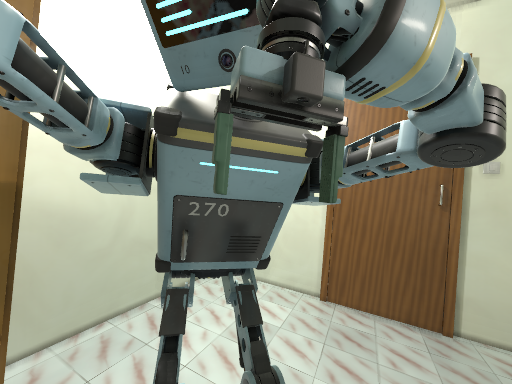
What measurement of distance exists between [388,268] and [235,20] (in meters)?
2.00

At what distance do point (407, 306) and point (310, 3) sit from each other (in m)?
2.16

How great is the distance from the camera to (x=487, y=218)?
1.55m

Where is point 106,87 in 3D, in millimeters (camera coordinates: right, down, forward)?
(-926, -647, 1344)

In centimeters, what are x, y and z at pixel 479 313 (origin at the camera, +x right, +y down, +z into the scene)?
(158.7, 86.3, 154.0)

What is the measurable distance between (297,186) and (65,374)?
1.41 meters

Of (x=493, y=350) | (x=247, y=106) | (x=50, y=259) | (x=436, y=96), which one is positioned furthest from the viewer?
(x=493, y=350)

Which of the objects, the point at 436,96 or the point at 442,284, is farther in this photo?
the point at 442,284

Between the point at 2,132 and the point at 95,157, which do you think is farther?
the point at 2,132

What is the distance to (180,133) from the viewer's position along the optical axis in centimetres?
39.2

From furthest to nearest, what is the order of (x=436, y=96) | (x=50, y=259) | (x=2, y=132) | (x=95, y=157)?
(x=50, y=259)
(x=2, y=132)
(x=95, y=157)
(x=436, y=96)

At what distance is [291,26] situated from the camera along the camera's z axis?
0.19 m

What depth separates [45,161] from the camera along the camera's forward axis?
1113 millimetres

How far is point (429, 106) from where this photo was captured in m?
0.27

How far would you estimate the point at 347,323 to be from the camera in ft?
5.39

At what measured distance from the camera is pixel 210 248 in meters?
0.60

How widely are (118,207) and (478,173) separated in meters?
2.56

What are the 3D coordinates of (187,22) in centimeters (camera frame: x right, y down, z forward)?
(-12.7, -31.4, 40.2)

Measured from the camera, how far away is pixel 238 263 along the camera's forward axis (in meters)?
0.67

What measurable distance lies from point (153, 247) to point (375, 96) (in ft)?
6.02

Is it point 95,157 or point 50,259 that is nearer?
point 95,157

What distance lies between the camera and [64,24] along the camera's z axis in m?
1.14

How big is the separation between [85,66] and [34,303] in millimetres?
1304
